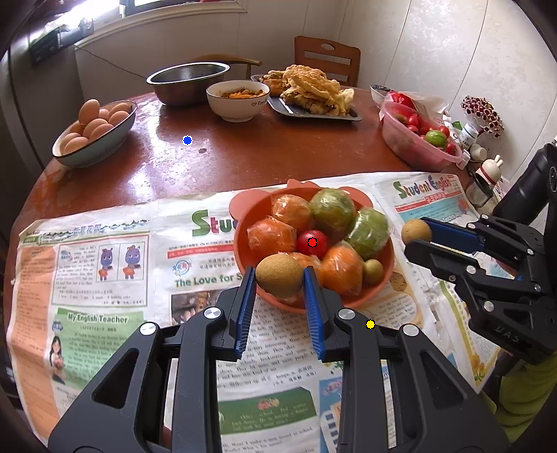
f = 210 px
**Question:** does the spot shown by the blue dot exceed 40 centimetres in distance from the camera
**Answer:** nope

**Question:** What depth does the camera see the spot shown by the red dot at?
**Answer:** 18.6 centimetres

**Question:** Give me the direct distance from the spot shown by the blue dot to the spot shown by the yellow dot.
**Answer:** 34.4 centimetres

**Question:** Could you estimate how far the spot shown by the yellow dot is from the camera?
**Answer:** 7.0 centimetres

